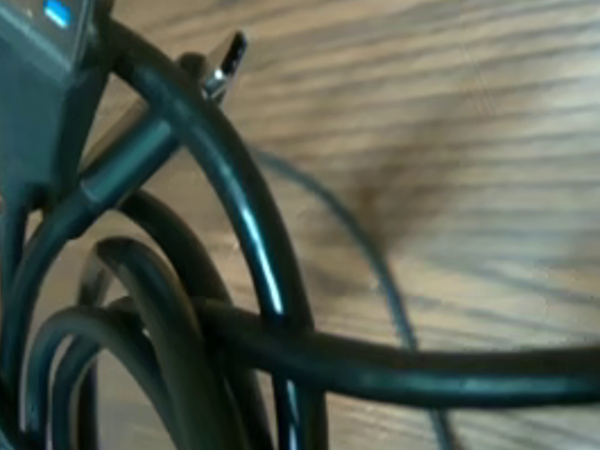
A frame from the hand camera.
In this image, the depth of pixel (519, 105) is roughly 21.7 centimetres.
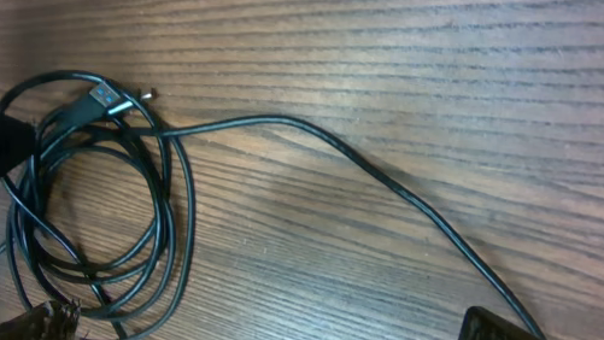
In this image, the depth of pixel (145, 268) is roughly 22.7 centimetres.
